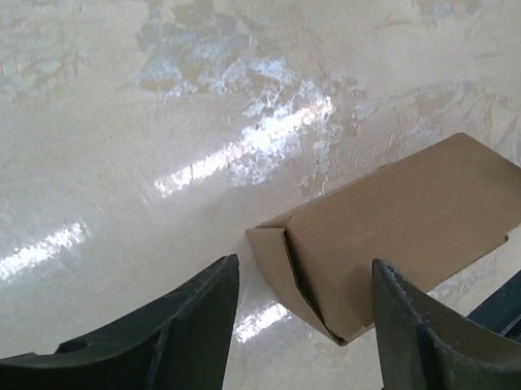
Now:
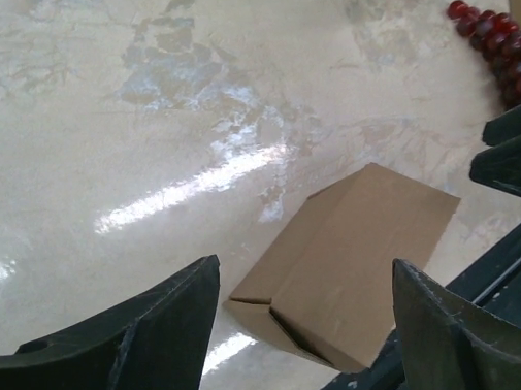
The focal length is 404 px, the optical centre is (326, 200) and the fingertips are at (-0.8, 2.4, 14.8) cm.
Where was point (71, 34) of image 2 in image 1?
[79, 17]
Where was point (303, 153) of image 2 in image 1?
[348, 133]
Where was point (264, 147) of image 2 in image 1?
[302, 129]
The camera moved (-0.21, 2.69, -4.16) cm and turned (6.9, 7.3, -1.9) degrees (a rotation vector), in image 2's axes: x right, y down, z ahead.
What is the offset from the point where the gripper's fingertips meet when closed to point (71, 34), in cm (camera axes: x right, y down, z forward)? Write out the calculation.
Match in image 1: (79, 17)
Lens distortion: small
Corrected for the turn = (79, 17) rotated by (-6.9, -7.3, 1.9) degrees = (23, 50)
Disparity in x = 23 − 71 = -48 px
Pixels from centre = 23 − 326 = -303 px
Depth = (focal length × move right − pixels from centre × move ahead) / disparity = (404 × (-0.21) − (-303) × (-4.16)) / (-48) = (-84.84 − 1260.48) / (-48) = -1345.32 / (-48) = 28.0 cm
Right of the camera ≈ -18.0 cm
Down from the camera ≈ -11.6 cm
From the fingertips = (right, down, depth) − fingertips = (-18.0, -11.6, 28.0) − (-0.8, 2.4, 14.8) = (-17.2, -14.0, 13.2) cm
Between the fingers? no
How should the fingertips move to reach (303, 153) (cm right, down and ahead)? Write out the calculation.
Match in image 1: (348, 133)
Lens distortion: small
Corrected for the turn = (348, 133) rotated by (-6.9, -7.3, 1.9) degrees = (298, 182)
Disparity in y = 182 − 153 = 29 px
Pixels from centre = 182 − 200 = -18 px
Depth = (focal length × move down − pixels from centre × move ahead) / disparity = (404 × 2.69 − (-18) × (-4.16)) / 29 = (1086.76 − 74.88) / 29 = 1011.88 / 29 = 34.9 cm
Right of the camera = (x − centre x) × depth / focal length = (303 − 326) × 34.9 / 404 = -2.0 cm
Down from the camera = (y − centre y) × depth / focal length = (153 − 200) × 34.9 / 404 = -4.1 cm
From the fingertips = (right, down, depth) − fingertips = (-2.0, -4.1, 34.9) − (-0.8, 2.4, 14.8) = (-1.2, -6.5, 20.1) cm
Between the fingers? no
